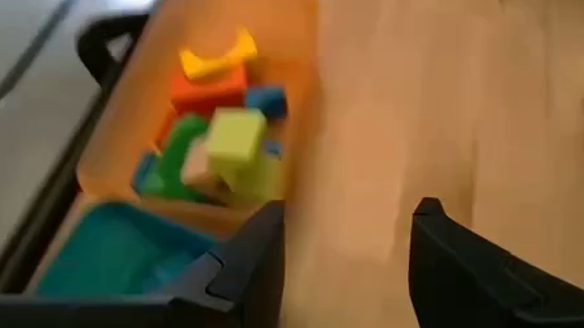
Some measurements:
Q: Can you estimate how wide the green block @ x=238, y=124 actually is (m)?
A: 0.030 m
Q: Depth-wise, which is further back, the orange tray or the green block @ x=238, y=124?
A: the orange tray
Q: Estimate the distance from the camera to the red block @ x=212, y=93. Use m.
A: 0.322 m
